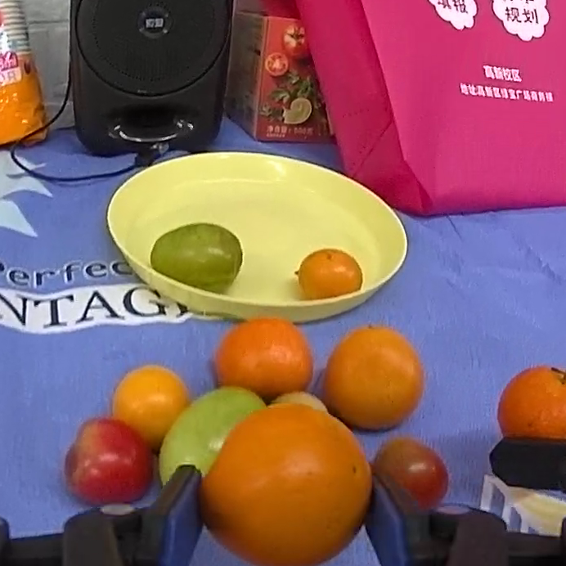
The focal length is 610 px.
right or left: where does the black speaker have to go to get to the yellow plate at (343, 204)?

right

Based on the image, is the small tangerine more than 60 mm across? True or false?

false

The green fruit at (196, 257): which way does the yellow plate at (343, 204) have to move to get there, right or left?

left

